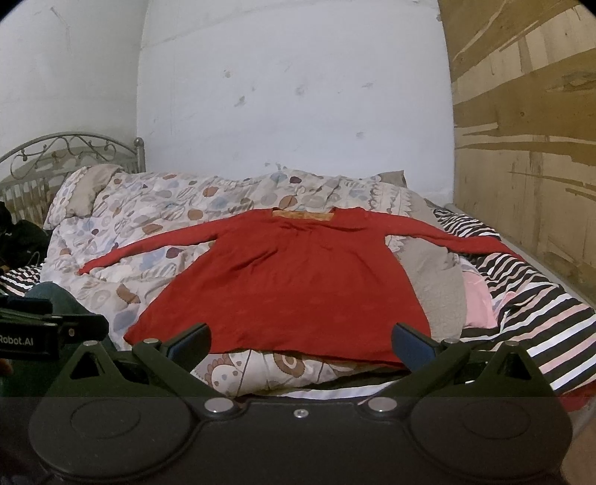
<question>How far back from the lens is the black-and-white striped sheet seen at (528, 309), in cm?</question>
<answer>31.5 cm</answer>
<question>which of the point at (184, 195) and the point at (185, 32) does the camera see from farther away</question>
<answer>the point at (185, 32)</answer>
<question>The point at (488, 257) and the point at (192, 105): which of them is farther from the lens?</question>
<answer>the point at (192, 105)</answer>
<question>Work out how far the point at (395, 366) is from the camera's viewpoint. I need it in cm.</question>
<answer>26.3 cm</answer>
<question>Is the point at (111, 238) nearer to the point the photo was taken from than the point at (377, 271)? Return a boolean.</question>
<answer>false</answer>
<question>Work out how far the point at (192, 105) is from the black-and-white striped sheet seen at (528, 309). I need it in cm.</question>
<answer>211.0 cm</answer>
